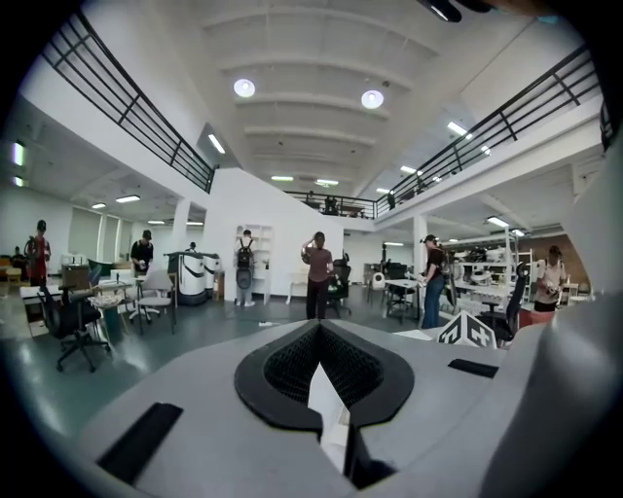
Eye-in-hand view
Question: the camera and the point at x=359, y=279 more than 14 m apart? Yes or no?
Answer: No

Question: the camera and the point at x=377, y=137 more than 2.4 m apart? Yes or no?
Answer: Yes

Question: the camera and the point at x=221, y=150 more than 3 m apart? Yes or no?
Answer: Yes

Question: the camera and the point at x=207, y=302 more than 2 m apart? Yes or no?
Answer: Yes

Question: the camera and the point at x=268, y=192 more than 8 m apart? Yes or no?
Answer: No

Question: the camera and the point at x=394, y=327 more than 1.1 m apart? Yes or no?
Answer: Yes

